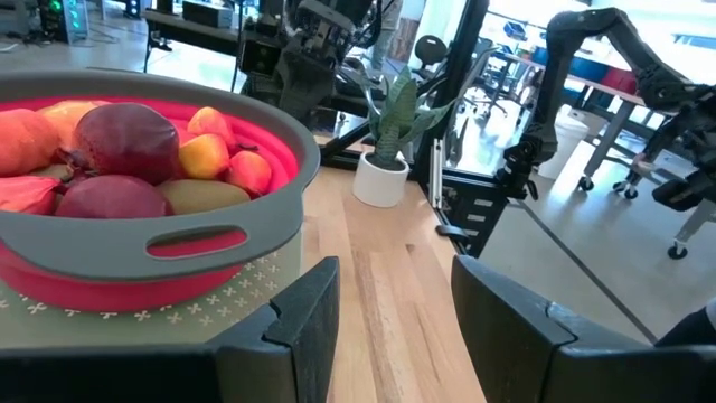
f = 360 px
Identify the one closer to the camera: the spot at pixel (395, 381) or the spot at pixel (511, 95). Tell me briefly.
The spot at pixel (395, 381) is nearer the lens.

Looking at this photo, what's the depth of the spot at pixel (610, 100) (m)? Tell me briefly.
The depth is 3.74 m.

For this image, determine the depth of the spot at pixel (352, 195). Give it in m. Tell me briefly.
Maybe 0.69 m.

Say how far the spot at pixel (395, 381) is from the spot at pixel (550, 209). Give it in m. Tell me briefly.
Approximately 3.33 m.

